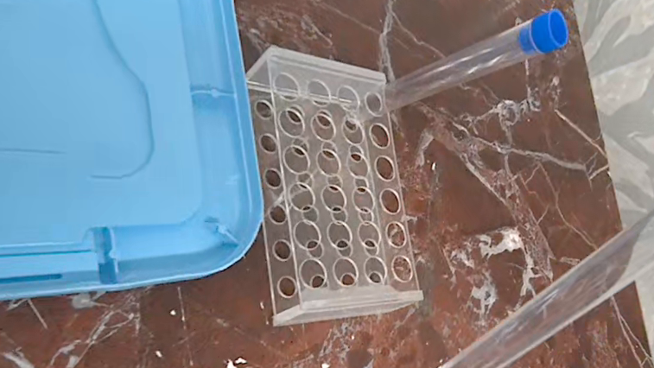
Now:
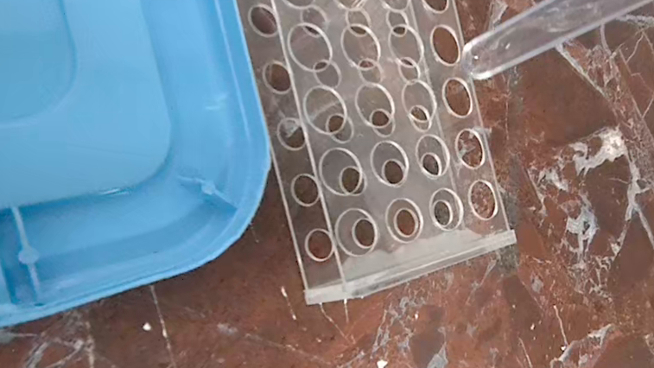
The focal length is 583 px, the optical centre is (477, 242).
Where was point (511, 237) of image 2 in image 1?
[420, 296]
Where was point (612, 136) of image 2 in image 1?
[511, 234]
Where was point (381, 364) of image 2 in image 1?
[324, 366]
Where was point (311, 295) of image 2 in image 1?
[279, 316]
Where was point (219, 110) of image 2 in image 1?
[233, 184]
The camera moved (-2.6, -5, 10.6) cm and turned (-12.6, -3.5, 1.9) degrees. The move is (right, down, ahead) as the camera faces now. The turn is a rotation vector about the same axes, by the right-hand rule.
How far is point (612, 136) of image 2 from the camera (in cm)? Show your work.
In image 1: (511, 234)
Lens distortion: small, but non-square pixels can throw off triangulation
Estimated depth ≈ 34.0 cm
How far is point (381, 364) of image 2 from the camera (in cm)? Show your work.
In image 1: (324, 366)
Lens distortion: small, but non-square pixels can throw off triangulation
Estimated depth ≈ 22.5 cm
